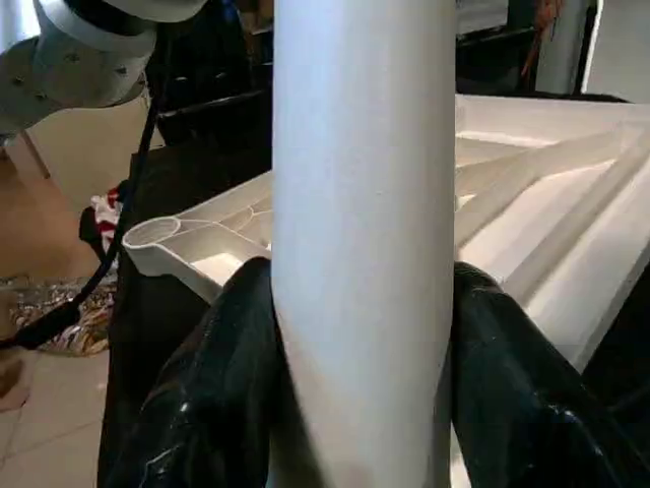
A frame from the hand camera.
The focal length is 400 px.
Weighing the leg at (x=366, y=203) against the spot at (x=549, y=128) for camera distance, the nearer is the leg at (x=366, y=203).
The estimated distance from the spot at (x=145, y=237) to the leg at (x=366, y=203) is 35.1 centimetres.
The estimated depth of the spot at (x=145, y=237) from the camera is 38.0 centimetres.
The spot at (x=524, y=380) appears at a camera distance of 6.7 centimetres.
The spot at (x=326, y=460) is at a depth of 8.6 centimetres.
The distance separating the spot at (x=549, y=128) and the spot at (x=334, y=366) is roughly 54.7 centimetres.
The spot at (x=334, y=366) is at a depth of 8.3 centimetres.
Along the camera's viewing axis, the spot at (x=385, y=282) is 7.7 centimetres out.
